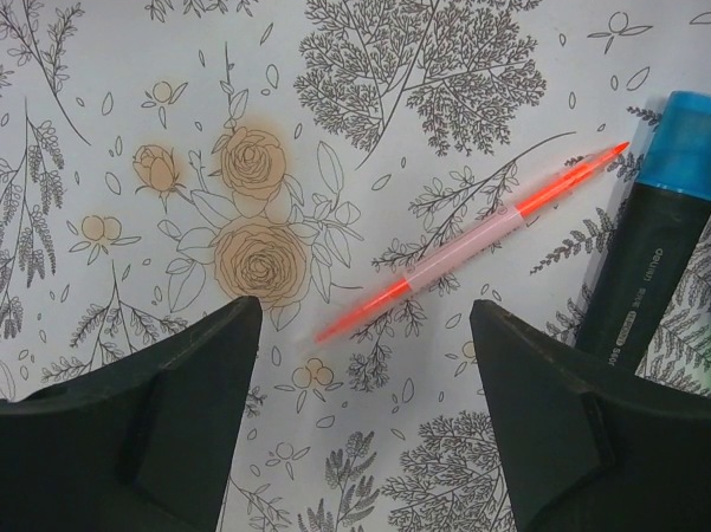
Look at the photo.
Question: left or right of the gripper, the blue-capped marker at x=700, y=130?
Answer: right

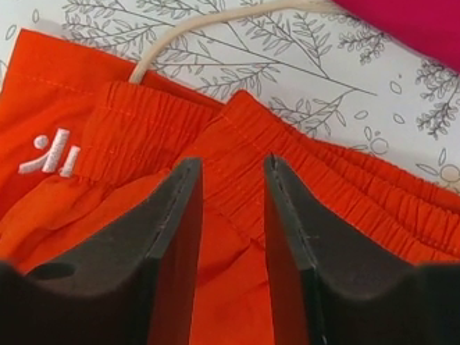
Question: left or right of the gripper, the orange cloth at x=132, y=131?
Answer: left

